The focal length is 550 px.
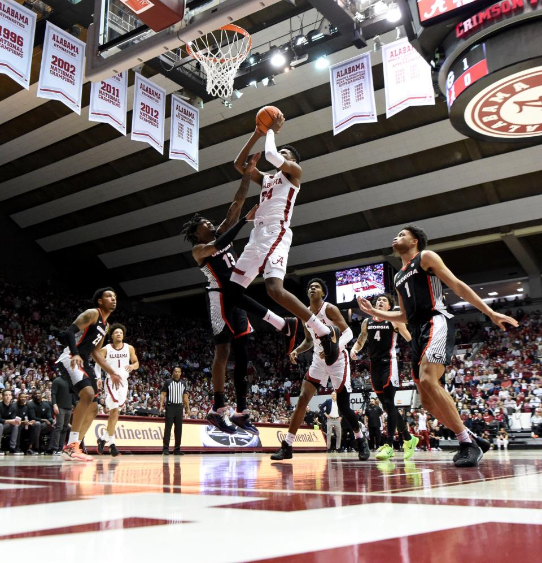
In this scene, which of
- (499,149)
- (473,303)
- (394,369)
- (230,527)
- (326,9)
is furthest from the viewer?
(499,149)

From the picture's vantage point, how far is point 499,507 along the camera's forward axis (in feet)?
5.20

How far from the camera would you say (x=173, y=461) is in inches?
222

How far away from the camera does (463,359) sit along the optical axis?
82.0 ft

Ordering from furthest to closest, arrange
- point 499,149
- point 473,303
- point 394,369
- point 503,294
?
point 503,294
point 499,149
point 394,369
point 473,303

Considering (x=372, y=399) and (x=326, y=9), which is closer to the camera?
(x=326, y=9)

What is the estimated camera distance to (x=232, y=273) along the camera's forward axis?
4.58 meters

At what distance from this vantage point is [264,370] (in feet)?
97.2

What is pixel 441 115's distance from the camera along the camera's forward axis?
1989cm

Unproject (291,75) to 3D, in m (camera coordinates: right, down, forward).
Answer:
(0.69, -6.92, 18.38)

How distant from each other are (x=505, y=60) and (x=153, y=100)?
841cm

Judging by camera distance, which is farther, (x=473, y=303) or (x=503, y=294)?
(x=503, y=294)

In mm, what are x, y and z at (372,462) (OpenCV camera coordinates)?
(1015, 1802, 5438)

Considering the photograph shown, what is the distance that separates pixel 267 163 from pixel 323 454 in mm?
13934

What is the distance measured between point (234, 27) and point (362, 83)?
3.66 m

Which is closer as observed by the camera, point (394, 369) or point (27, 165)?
point (394, 369)

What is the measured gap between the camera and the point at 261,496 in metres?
1.96

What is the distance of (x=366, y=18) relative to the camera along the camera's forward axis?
12.2 metres

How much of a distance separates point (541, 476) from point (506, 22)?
6119 mm

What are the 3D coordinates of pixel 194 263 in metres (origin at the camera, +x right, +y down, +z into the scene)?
(-4.15, -0.97, 29.64)

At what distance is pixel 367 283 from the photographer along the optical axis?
84.2 feet

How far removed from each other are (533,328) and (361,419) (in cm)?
1219

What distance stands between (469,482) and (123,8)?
744cm
